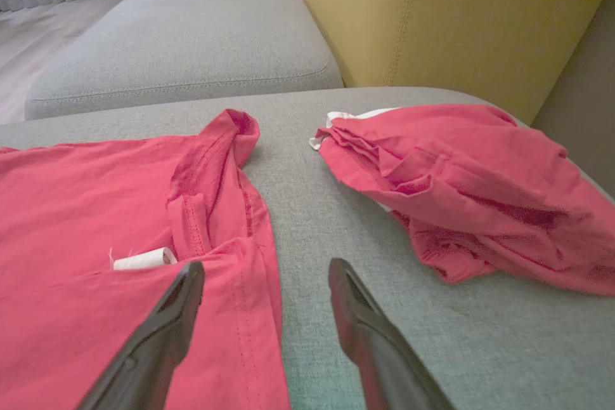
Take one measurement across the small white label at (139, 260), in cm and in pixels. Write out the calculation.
Physical span ≈ 3.2 cm
Edge pixels: (113, 265), (173, 254)
Span in the image = √((173 − 113)² + (265 − 254)²) = 61 px
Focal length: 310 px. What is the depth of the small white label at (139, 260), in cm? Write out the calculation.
Depth = focal length × physical span ÷ span in the image = 310 × 3.2 ÷ 61 = 16.3 cm
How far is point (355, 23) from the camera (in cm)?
53.0
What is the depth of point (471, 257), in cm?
16.4
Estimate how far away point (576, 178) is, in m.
0.189
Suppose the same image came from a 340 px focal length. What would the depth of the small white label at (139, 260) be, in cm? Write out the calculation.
Depth = focal length × physical span ÷ span in the image = 340 × 3.2 ÷ 61 = 17.8 cm
